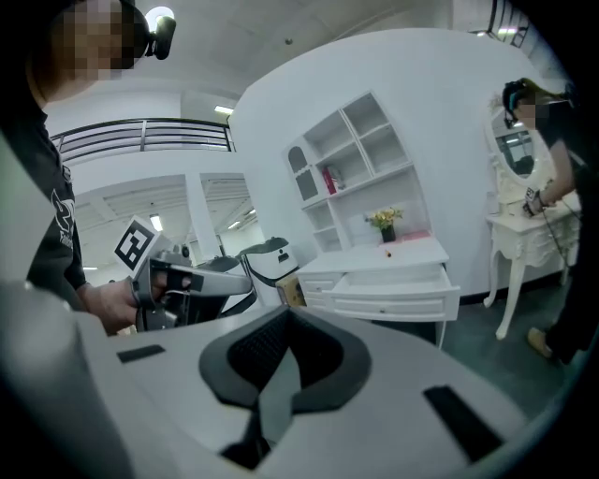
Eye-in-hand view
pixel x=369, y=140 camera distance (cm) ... 91
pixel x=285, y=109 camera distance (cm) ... 140
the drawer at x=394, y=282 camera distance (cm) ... 70
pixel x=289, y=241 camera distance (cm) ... 195
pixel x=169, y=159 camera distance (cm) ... 149
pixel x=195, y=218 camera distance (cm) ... 171
